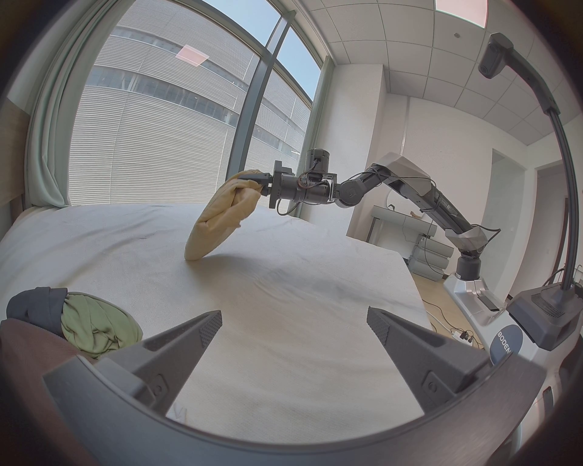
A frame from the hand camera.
The point at <399, 279> lies at roughly 0.591 m from the camera.
The point at <185, 285> lies at roughly 0.282 m from the camera.
The point at <381, 229> lies at roughly 2.403 m from the camera.
The point at <295, 352> lies at roughly 0.215 m from the camera.
The point at <419, 261> lies at roughly 1.896 m from the camera.
The point at <222, 217> lies at roughly 0.320 m from the camera.
The distance between the lens and the point at <344, 141> is 1.873 m.
